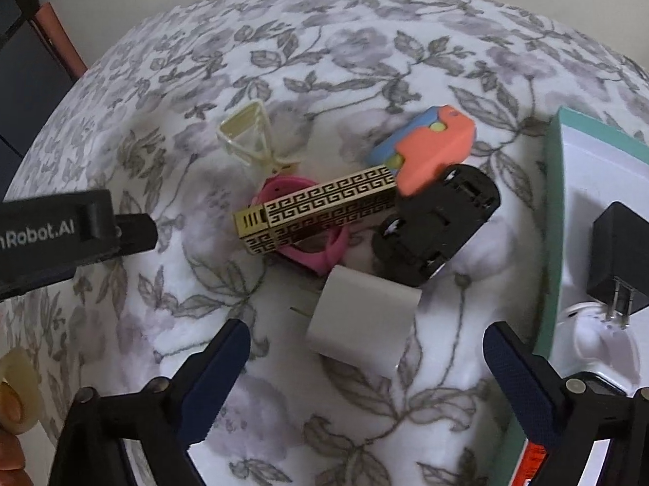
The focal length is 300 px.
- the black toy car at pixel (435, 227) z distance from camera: 13.9 centimeters
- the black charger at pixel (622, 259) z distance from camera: 11.3 centimeters
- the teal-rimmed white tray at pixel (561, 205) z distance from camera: 13.2 centimeters
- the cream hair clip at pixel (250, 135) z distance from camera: 15.3 centimeters
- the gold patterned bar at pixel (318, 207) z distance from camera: 13.6 centimeters
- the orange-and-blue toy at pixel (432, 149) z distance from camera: 16.3 centimeters
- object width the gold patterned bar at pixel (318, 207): 2.3 centimeters
